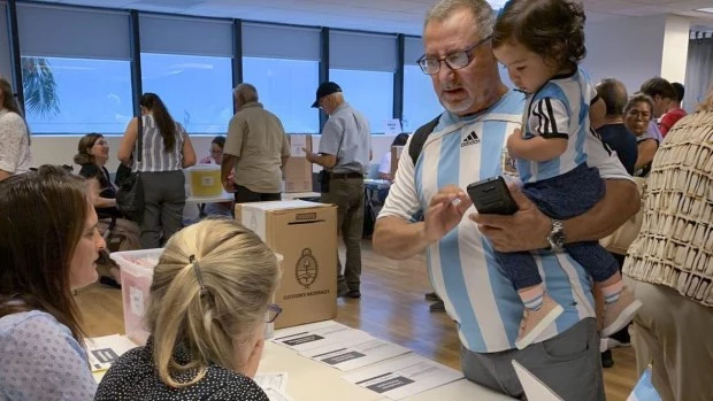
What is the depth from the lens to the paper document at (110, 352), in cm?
182.8
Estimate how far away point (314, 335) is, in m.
1.96
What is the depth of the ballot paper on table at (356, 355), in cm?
178.0
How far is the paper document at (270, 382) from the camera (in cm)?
157.2
